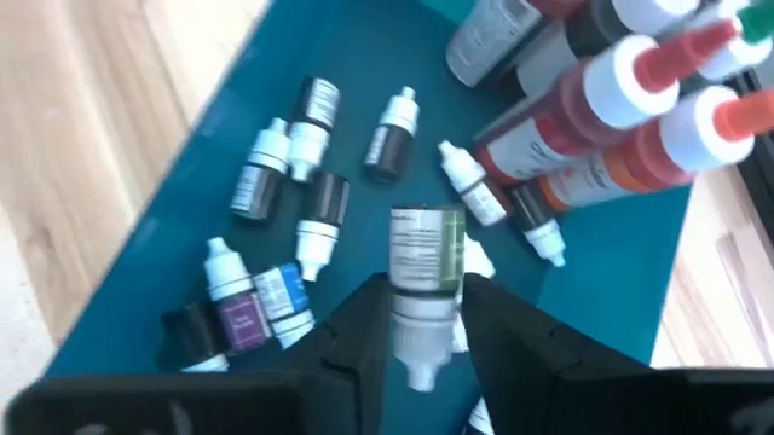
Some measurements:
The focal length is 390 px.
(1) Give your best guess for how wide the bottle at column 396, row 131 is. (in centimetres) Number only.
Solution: 1.7
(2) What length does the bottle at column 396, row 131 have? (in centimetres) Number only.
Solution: 4.9
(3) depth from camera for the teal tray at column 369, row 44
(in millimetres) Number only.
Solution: 210
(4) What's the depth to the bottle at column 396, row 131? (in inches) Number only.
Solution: 7.4
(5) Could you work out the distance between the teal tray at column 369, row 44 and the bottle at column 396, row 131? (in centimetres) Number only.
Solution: 5.8
